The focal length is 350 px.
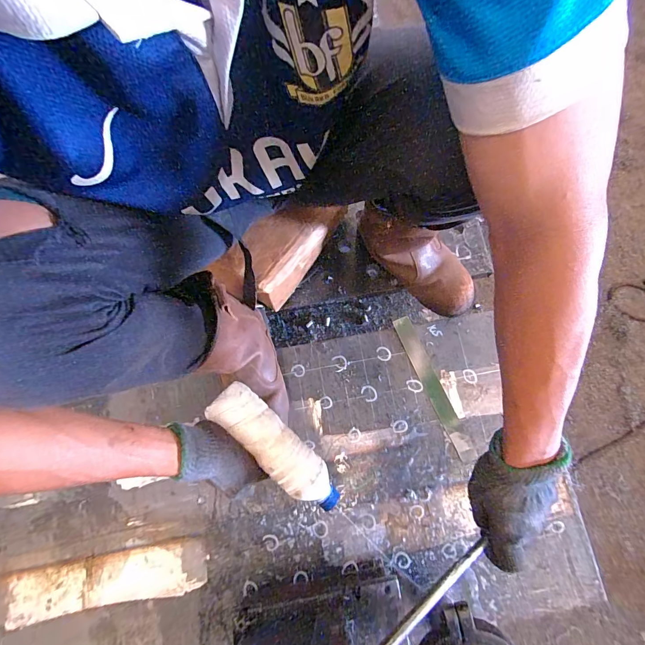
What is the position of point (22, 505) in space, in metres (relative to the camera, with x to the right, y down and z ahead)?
(-0.484, 0.302, 0.610)

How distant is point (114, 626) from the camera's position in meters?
0.555

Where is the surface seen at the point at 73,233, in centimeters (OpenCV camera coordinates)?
(-17.1, -6.1, 26.9)

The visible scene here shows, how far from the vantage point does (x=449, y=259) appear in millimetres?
612

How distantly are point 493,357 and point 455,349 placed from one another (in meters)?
0.071

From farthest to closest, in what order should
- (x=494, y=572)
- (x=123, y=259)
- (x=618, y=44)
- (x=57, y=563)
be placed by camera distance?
(x=57, y=563) > (x=494, y=572) > (x=123, y=259) > (x=618, y=44)

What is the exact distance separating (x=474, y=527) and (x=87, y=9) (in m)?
0.693

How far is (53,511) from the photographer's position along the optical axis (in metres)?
0.607

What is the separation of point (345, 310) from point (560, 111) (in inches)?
34.04

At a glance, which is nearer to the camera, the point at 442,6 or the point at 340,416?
the point at 442,6

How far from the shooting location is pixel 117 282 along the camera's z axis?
0.977 ft

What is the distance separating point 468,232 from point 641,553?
4.474 feet

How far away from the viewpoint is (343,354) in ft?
2.112

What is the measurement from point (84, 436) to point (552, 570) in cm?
68.0

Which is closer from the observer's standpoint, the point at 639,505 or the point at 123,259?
the point at 123,259

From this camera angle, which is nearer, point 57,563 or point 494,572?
point 494,572

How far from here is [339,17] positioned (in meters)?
0.195

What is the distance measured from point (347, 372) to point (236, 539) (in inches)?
12.83

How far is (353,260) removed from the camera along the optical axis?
688 mm

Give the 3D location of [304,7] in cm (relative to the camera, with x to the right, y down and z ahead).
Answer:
(-0.8, -16.3, 19.6)

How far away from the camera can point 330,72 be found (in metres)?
0.231

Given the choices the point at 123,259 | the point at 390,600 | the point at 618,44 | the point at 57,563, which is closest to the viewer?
the point at 618,44

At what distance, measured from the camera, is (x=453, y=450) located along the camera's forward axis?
578mm
